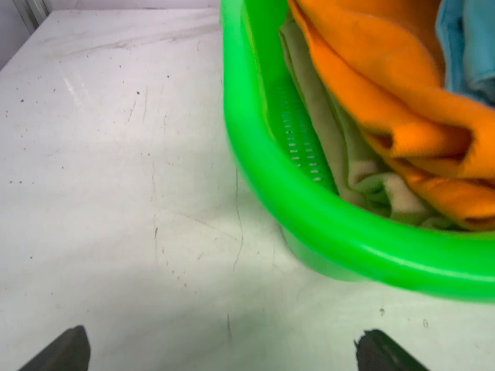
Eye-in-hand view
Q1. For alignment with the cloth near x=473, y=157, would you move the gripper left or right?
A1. Right.

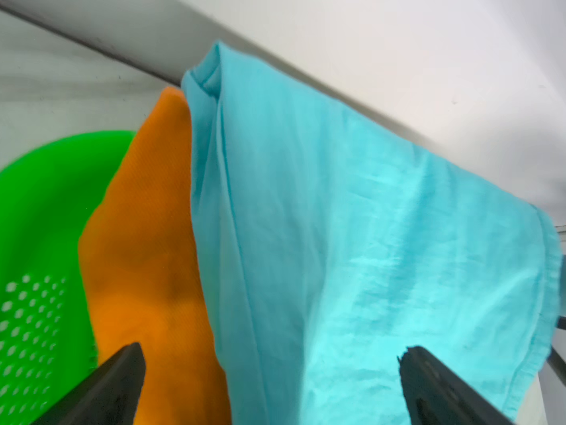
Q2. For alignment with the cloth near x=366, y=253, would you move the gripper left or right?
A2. Right.

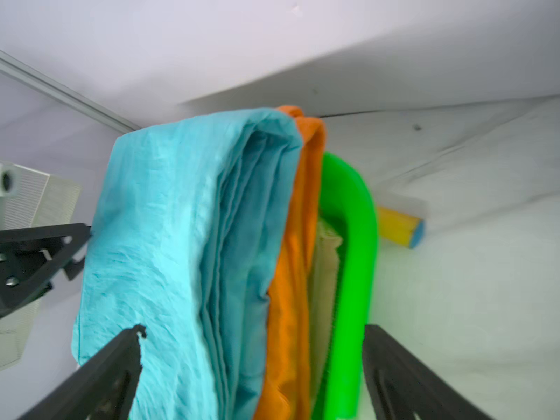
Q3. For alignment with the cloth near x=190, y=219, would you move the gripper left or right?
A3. Left.

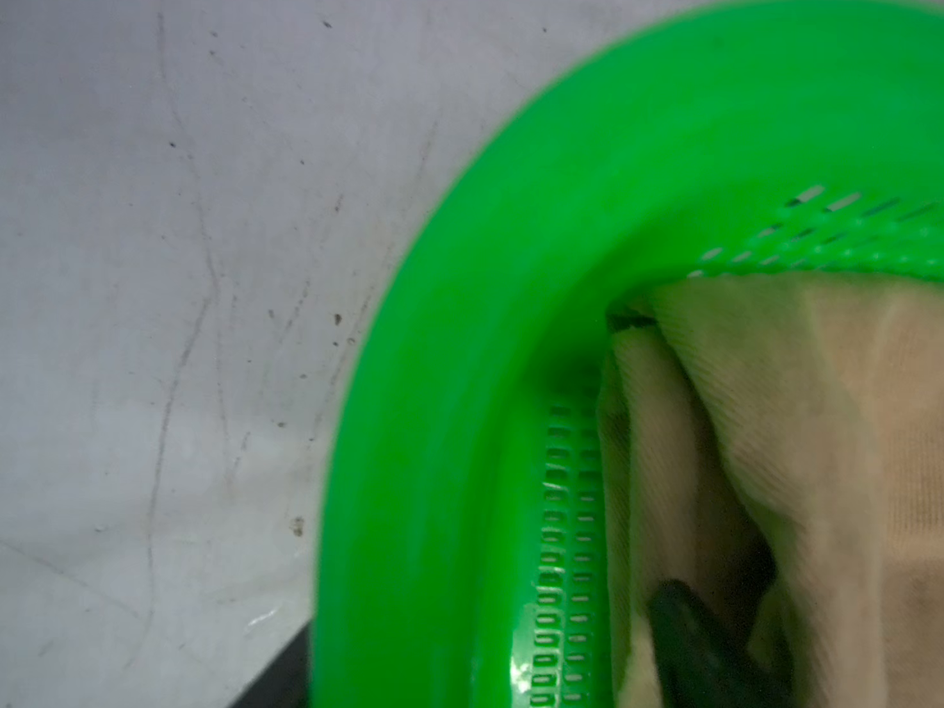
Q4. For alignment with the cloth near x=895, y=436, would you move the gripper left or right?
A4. Right.

